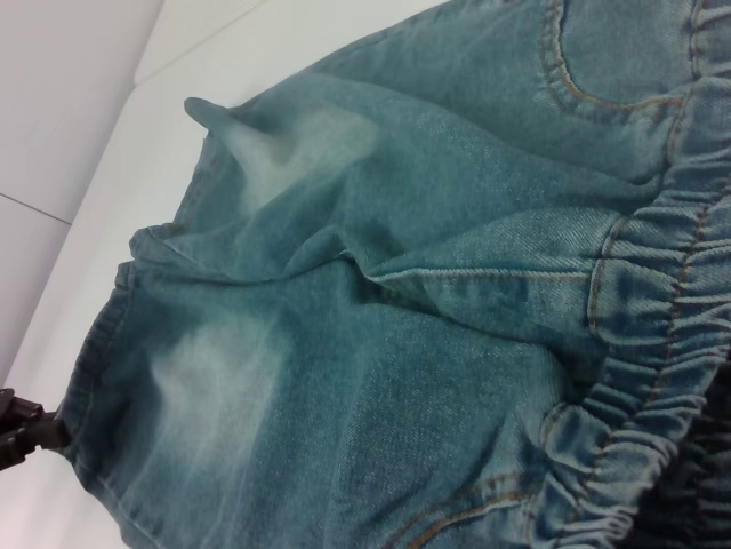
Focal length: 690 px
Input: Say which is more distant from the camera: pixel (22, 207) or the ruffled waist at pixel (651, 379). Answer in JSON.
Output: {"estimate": "pixel (22, 207)"}
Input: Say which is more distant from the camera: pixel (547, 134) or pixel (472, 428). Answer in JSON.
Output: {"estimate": "pixel (547, 134)"}
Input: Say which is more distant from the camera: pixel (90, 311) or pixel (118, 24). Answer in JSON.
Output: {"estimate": "pixel (118, 24)"}
